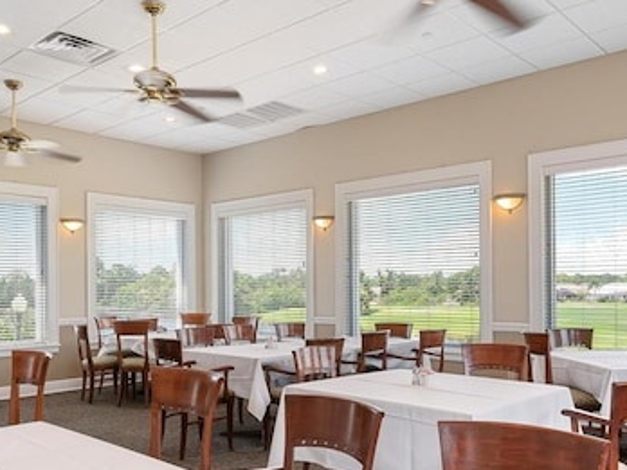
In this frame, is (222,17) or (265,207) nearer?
(222,17)

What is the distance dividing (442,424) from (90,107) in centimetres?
646

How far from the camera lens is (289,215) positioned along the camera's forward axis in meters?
8.47

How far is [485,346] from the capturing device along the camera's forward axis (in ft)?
13.0

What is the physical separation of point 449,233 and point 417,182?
2.26 feet

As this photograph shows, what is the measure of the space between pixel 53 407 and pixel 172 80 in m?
4.05

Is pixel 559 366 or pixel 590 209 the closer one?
pixel 559 366

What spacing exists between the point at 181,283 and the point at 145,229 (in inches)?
38.9

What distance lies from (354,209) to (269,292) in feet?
6.10

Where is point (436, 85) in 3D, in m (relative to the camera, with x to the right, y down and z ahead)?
(1.28, -1.54, 6.56)

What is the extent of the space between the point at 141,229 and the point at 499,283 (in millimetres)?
5042

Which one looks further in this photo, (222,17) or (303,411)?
(222,17)

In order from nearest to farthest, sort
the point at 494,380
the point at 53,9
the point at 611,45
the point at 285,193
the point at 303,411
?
the point at 303,411
the point at 494,380
the point at 53,9
the point at 611,45
the point at 285,193

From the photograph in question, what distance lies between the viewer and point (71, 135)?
26.3 ft

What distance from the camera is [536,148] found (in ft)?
20.2

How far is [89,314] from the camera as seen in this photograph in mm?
7962

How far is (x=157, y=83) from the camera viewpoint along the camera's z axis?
452cm

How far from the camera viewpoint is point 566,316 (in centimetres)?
602

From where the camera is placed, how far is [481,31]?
5.18 m

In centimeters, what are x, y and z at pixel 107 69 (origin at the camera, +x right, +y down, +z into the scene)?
(-194, -154, 589)

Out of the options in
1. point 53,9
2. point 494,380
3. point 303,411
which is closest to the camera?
point 303,411

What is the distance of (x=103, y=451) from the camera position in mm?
1850

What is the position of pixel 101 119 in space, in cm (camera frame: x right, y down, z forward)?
(-257, -138, 755)
